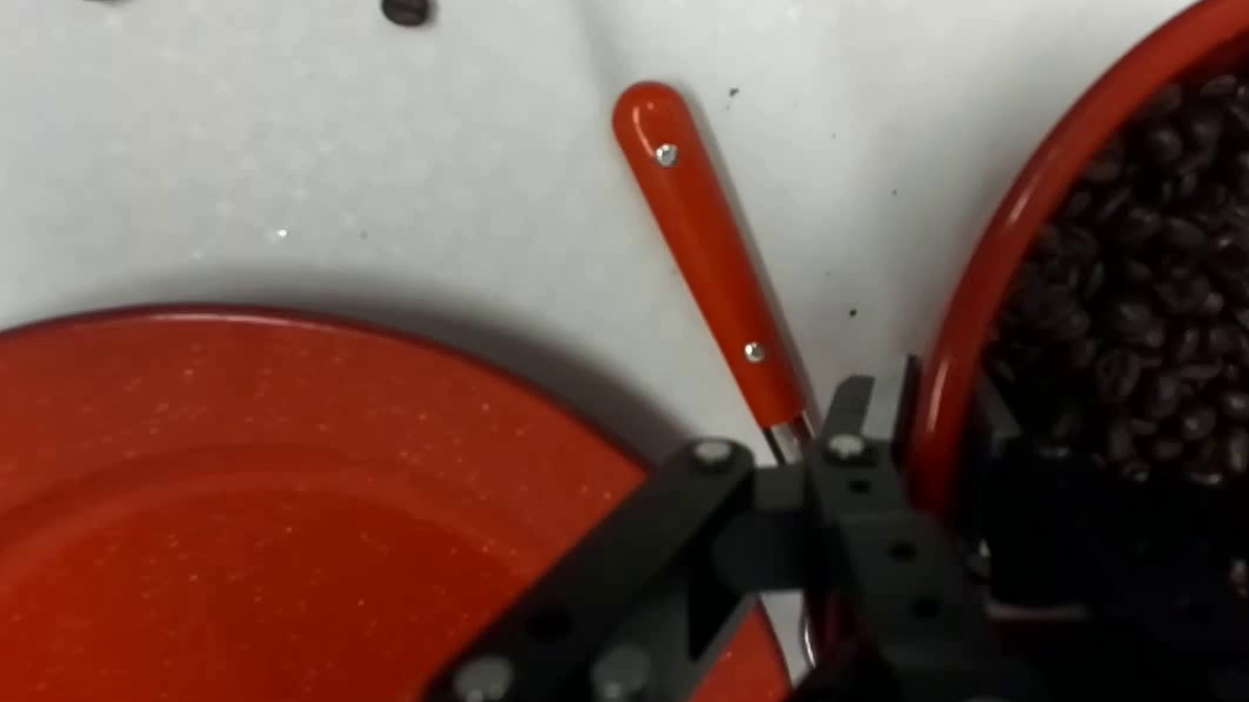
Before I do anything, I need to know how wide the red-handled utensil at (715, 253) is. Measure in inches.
About 0.6 inches.

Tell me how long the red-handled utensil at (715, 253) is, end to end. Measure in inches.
About 3.4 inches.

